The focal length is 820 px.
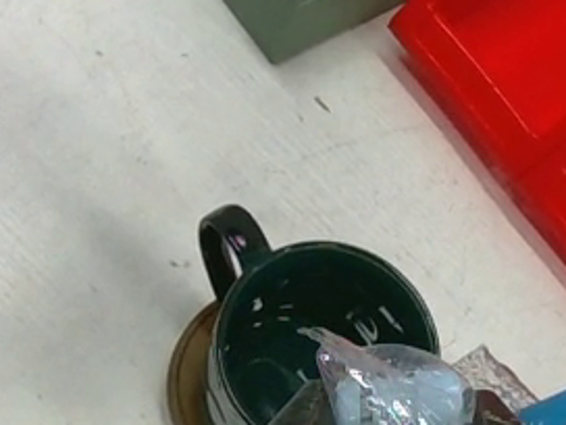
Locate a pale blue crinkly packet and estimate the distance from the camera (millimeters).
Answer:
(394, 388), 129 millimeters

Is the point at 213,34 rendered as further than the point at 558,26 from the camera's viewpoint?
No

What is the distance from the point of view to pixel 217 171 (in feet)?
1.501

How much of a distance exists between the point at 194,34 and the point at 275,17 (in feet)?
0.174

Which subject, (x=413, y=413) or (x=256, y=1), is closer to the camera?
(x=413, y=413)

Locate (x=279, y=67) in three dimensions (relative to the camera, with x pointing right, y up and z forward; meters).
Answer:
(0.000, 0.083, 0.493)

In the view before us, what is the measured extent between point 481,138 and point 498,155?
0.56 inches

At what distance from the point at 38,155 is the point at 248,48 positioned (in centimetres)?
13.3

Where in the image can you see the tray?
[192, 398]

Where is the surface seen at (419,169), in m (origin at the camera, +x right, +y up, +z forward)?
(0.081, 0.025, 0.485)

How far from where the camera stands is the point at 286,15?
0.452 m

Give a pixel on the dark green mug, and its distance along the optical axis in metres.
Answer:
(298, 315), 0.384 metres

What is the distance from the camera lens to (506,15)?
0.542 m

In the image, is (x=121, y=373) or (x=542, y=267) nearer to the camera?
(x=121, y=373)

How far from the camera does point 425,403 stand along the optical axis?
4.97 inches

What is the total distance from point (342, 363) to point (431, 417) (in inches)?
0.70

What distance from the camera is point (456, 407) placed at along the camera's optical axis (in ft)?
0.411

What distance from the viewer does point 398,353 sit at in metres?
0.136

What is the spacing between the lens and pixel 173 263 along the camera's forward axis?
1.415 ft

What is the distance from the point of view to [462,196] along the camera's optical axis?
48.4 cm
